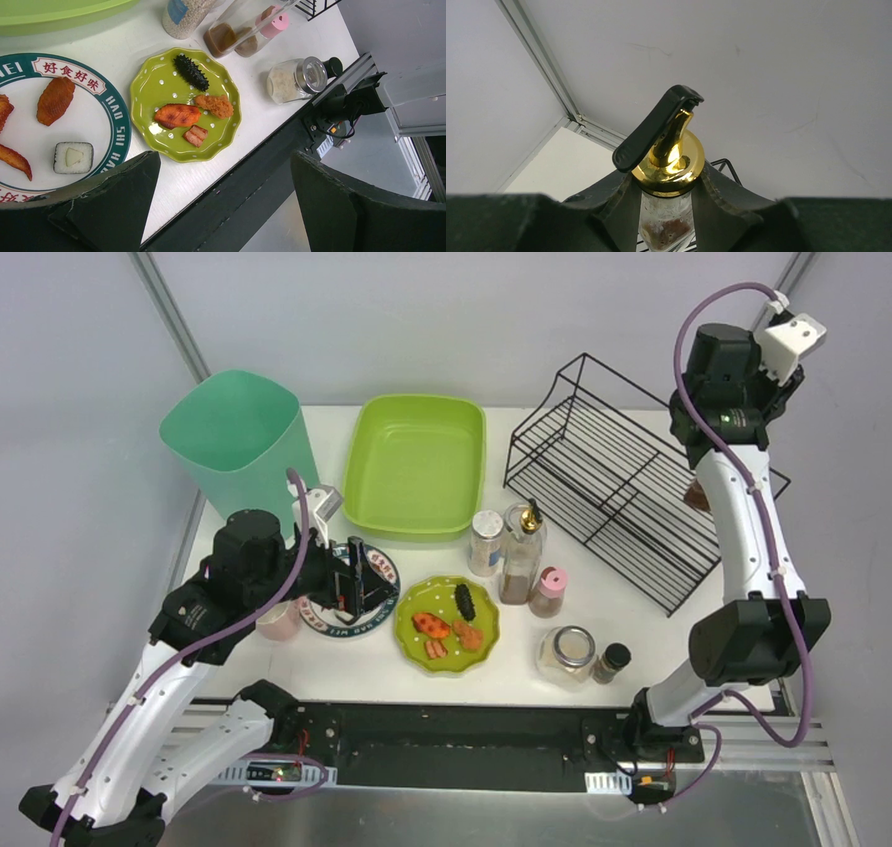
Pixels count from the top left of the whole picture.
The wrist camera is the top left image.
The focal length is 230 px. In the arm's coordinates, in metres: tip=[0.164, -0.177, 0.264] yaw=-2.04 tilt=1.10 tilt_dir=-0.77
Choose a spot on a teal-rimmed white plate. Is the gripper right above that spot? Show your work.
Teal-rimmed white plate: pixel (32, 116)
Spot straight below the gripper: (146, 159)
Offset right in the picture ~ -0.148 m
Offset up in the picture ~ 0.053 m
Picture right, in the arm's axes = (cos(yaw), sin(yaw)) = (cos(-2.04), sin(-2.04)) = (-0.452, -0.892)
Picture up, in the arm's axes = (-sin(yaw), cos(yaw)) = (0.892, -0.452)
Move = offset right * picture right + offset up * picture up = -0.148 * (-0.452, -0.892) + 0.053 * (0.892, -0.452) = (0.114, 0.108) m
Goal = tip + move = (0.164, -0.177) + (0.114, 0.108) = (0.278, -0.069) m
Length of the move = sqrt(0.114**2 + 0.108**2) = 0.157 m
Lined up (within 0.02 m)? 0.157 >= 0.02, so no
